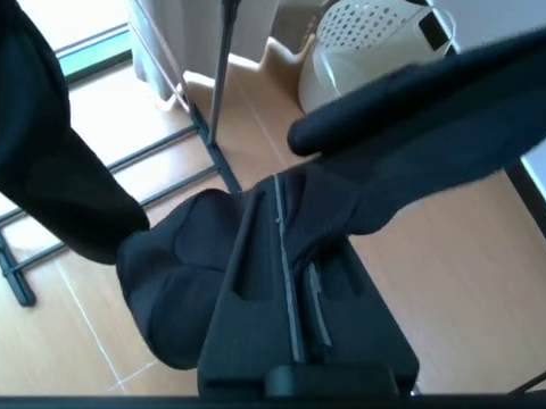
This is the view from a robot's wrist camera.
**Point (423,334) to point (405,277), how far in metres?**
~0.2 metres

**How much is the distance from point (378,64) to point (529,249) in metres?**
~0.9 metres

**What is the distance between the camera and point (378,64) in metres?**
~1.3 metres

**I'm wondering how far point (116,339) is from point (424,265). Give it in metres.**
~1.1 metres

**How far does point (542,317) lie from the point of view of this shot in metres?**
~1.4 metres

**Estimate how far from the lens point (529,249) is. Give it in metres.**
~1.4 metres

